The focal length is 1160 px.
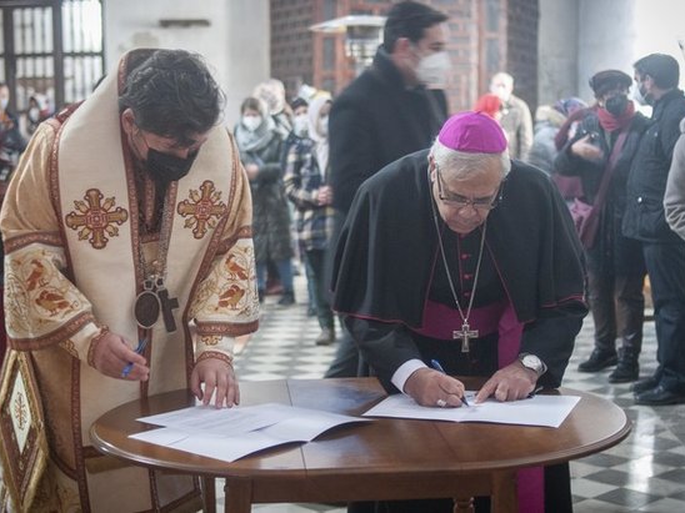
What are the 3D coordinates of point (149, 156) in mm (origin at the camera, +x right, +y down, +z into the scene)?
(-458, -237, 2760)

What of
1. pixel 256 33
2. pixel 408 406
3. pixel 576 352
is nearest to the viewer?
pixel 408 406

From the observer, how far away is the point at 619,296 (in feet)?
22.4

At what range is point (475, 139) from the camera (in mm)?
2803

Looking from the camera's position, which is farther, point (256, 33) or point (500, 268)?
point (256, 33)

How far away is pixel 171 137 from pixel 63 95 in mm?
13619

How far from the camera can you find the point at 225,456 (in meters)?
2.27

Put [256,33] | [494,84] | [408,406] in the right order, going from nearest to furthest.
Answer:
[408,406]
[494,84]
[256,33]

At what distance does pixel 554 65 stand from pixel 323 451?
44.2 feet

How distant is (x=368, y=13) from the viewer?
14.6m

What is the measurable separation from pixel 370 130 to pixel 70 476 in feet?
6.85

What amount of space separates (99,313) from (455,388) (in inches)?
34.4

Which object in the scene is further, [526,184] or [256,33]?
[256,33]

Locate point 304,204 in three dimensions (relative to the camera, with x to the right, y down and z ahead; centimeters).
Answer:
(-27, -37, 820)

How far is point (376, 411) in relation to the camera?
2675 mm

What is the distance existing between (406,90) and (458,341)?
1696 mm

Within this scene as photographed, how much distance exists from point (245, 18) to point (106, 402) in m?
12.5

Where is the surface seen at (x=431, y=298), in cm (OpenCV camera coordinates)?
(24, 11, 309)

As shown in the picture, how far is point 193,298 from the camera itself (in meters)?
2.95

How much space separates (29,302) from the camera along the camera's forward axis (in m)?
2.73

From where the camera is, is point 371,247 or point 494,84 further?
point 494,84

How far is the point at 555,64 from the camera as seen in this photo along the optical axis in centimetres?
1519

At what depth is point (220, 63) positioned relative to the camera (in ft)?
47.5
